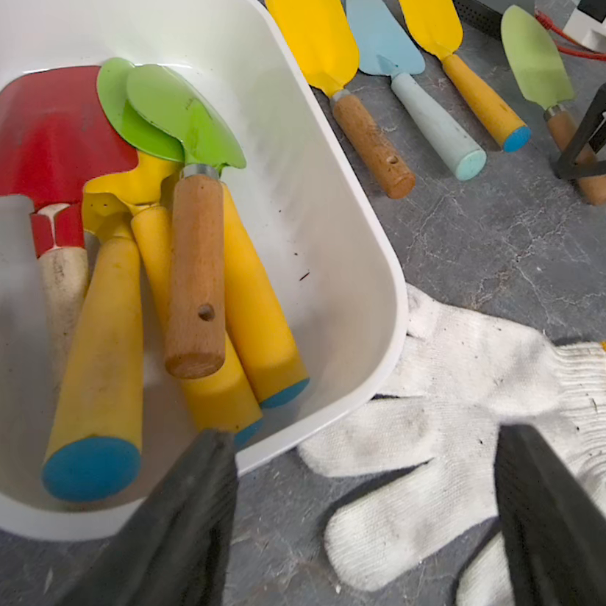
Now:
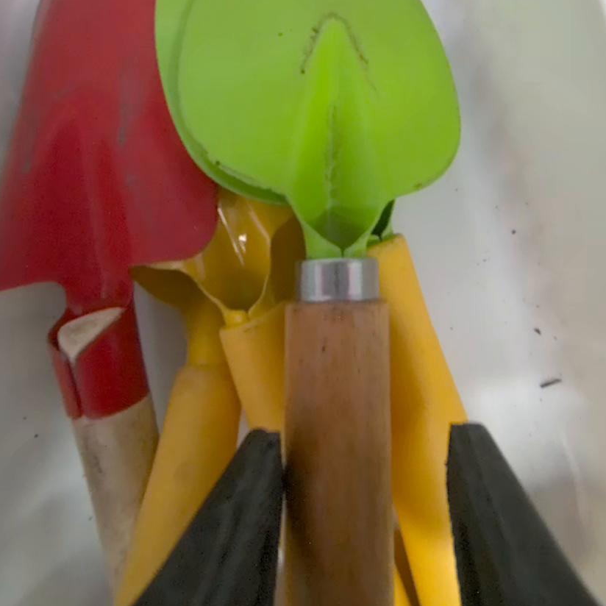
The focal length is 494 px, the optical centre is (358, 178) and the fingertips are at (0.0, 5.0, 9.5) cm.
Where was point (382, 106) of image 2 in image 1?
[215, 130]
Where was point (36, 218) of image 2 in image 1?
[20, 165]
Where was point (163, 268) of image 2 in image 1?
[99, 191]
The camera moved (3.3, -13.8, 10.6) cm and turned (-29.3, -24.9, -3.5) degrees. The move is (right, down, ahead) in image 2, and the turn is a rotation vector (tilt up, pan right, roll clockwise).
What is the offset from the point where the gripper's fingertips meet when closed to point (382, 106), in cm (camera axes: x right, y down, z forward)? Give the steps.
Same point in image 1: (215, 130)
Lens distortion: small
With the camera's turn undone = (215, 130) rotated by (29.3, 24.9, 3.5) degrees = (445, -167)
Disparity in y = -167 - 106 = -273 px
Pixels from centre = -167 - 178 = -345 px
Depth = (focal length × move down - pixels from centre × move ahead) / disparity = (494 × (-13.8) - (-345) × 10.6) / (-273) = (-6817.2 - (-3657)) / (-273) = -3160.2 / (-273) = 11.6 cm
Right of the camera = (x - centre x) × depth / focal length = (382 - 358) × 11.6 / 494 = 0.6 cm
Down from the camera = (y - centre y) × depth / focal length = (106 - 178) × 11.6 / 494 = -1.7 cm
Offset = (right, down, depth) - fingertips = (0.6, -1.7, 11.6) - (0.0, 5.0, 9.5) = (0.6, -6.7, 2.1) cm
Between the fingers? no
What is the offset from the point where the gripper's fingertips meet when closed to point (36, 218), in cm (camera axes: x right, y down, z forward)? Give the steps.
Same point in image 1: (20, 165)
Lens distortion: small
With the camera's turn undone = (20, 165) rotated by (29.3, 24.9, 3.5) degrees = (260, -106)
Disparity in y = -106 - 218 = -324 px
Pixels from centre = -106 - 178 = -284 px
Depth = (focal length × move down - pixels from centre × move ahead) / disparity = (494 × (-13.8) - (-284) × 10.6) / (-324) = (-6817.2 - (-3010.4)) / (-324) = -3806.8 / (-324) = 11.7 cm
Right of the camera = (x - centre x) × depth / focal length = (36 - 358) × 11.7 / 494 = -7.6 cm
Down from the camera = (y - centre y) × depth / focal length = (218 - 178) × 11.7 / 494 = 0.9 cm
Offset = (right, down, depth) - fingertips = (-7.6, 0.9, 11.7) - (0.0, 5.0, 9.5) = (-7.6, -4.1, 2.2) cm
Between the fingers? no
